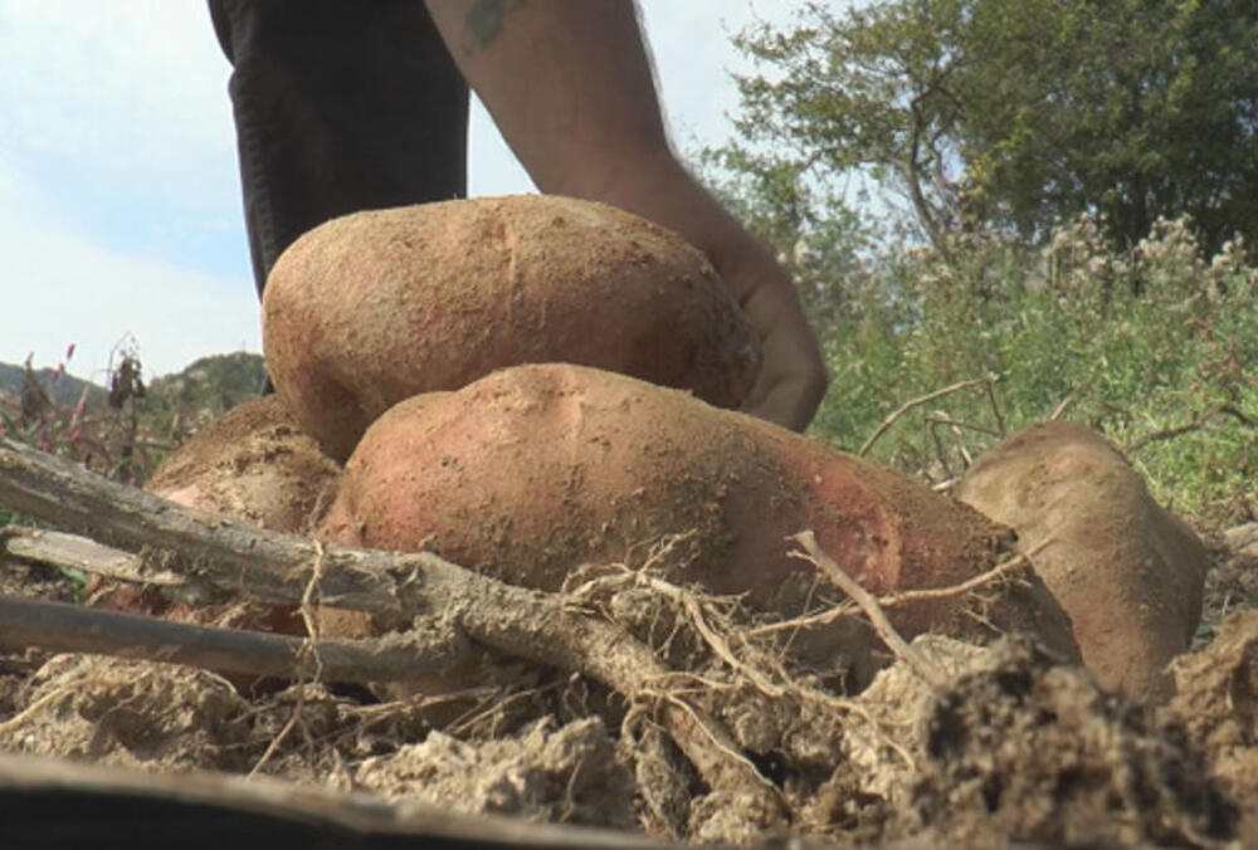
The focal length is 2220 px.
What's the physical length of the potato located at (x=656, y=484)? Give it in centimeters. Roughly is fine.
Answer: 22 centimetres
